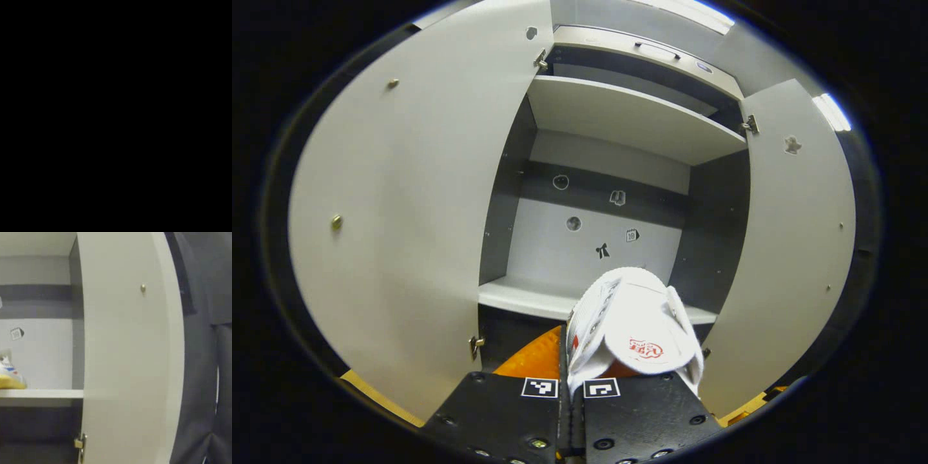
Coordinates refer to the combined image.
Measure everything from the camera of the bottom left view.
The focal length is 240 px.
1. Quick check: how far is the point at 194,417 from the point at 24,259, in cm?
About 101.3 centimeters
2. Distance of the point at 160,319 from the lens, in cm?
About 20.0 centimeters
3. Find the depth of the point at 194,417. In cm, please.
About 105.5 centimeters
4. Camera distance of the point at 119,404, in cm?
About 26.9 centimeters
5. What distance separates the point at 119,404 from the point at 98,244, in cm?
About 26.0 centimeters
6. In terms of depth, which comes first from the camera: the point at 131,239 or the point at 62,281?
The point at 131,239
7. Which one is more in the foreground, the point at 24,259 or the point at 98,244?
The point at 98,244
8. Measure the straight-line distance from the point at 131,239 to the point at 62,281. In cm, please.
About 49.8 centimeters
